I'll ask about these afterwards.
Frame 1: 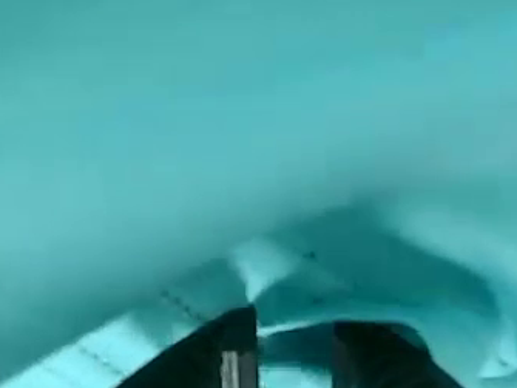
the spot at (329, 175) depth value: 4.6 inches
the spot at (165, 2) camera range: 4.4 inches
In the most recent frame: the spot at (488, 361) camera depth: 5.2 inches
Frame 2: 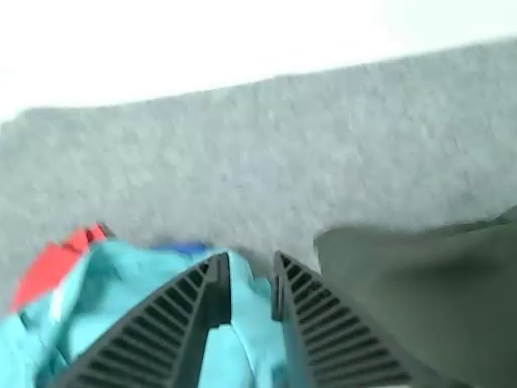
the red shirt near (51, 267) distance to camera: 16.8 inches
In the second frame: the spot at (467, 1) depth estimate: 17.1 inches
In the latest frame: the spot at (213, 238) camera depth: 17.1 inches
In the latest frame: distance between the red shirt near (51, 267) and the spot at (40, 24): 10.3 inches
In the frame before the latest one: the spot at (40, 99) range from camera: 4.4 inches
